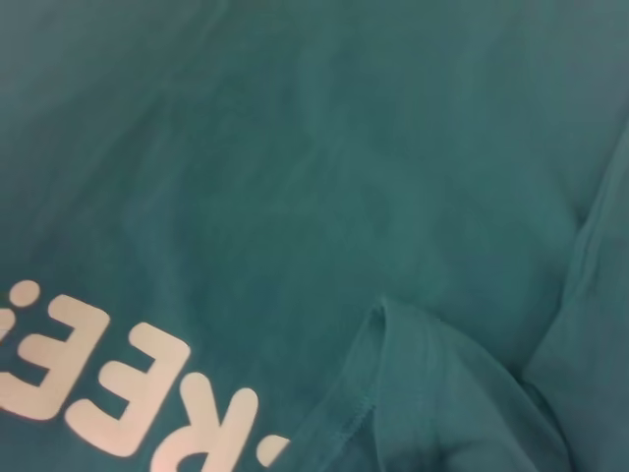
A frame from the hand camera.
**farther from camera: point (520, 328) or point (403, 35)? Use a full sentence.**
Of the pair point (520, 328) and point (403, 35), the one farther out is point (403, 35).

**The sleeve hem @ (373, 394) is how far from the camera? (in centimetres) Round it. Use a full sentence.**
The z-distance from the camera to the sleeve hem @ (373, 394) is 25 centimeters.

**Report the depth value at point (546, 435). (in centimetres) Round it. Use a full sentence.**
Relative to the camera, point (546, 435) sits at a depth of 24 centimeters.

